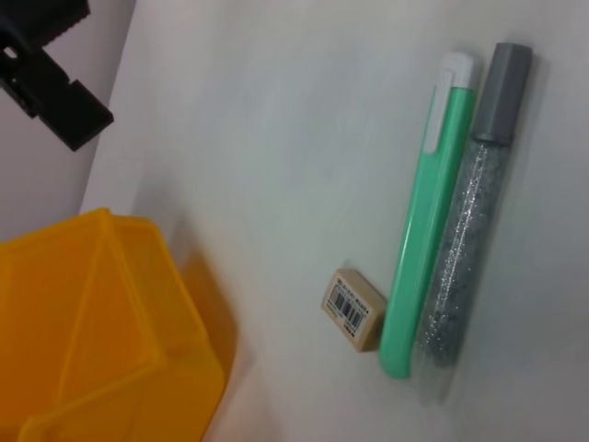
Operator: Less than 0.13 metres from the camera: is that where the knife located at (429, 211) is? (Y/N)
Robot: N
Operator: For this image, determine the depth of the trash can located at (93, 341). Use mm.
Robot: It's about 425 millimetres away.
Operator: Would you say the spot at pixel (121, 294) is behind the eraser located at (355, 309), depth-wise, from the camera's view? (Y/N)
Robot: Y
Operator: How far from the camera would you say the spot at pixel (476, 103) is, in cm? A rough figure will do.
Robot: About 20 centimetres.
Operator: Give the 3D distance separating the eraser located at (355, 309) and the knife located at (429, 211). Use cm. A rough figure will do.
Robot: Looks like 6 centimetres.
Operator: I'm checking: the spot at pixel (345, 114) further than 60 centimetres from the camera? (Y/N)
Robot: N
